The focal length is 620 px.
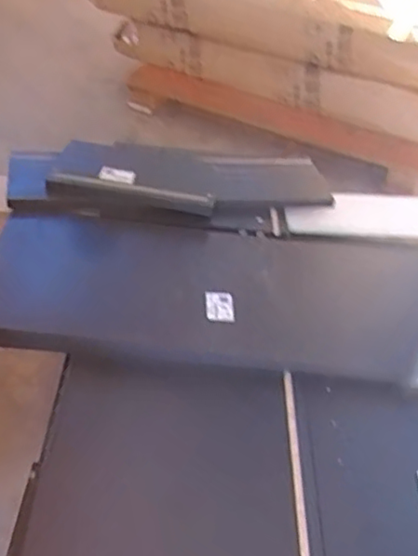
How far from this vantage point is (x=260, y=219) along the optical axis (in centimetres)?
114.8

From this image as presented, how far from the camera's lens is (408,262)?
44.66 inches

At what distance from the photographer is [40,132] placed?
2.095m

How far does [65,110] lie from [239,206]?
115.4 centimetres

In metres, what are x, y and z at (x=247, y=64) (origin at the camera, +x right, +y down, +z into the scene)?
(0.113, -0.626, 1.902)

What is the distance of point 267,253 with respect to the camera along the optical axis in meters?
1.088

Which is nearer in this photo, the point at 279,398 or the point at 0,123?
the point at 279,398

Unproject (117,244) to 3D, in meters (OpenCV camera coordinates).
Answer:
(-0.158, -0.055, 1.083)

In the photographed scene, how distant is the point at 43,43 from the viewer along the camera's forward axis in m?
2.170

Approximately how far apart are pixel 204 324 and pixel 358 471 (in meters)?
0.310

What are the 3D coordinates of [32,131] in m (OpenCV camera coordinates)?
(-0.583, -0.477, 2.098)

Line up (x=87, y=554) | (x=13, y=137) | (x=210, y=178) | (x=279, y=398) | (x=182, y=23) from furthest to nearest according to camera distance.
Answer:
1. (x=13, y=137)
2. (x=182, y=23)
3. (x=210, y=178)
4. (x=279, y=398)
5. (x=87, y=554)

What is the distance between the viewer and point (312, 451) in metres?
0.810

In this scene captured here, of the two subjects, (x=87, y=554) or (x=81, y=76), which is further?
(x=81, y=76)

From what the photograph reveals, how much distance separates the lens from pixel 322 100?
1972 mm

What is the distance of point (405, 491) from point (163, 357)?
0.375 meters

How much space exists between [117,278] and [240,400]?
1.005 ft

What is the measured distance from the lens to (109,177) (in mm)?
1143

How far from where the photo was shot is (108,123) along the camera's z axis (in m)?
2.052

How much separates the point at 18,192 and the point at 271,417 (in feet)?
1.976

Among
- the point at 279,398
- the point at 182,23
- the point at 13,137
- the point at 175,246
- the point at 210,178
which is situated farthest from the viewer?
the point at 13,137

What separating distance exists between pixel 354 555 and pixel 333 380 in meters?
0.265
